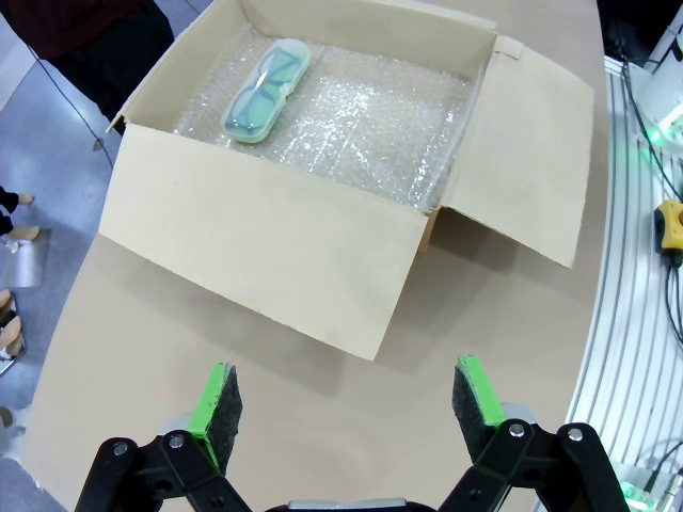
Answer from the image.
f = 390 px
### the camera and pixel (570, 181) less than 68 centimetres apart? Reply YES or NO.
YES.

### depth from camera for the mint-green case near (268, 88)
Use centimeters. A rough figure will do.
44 centimetres.

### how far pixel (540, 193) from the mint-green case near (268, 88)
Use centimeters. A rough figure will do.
34 centimetres.

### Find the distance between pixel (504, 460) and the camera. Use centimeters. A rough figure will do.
8 centimetres.

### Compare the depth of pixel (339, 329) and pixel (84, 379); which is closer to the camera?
Pixel (339, 329).

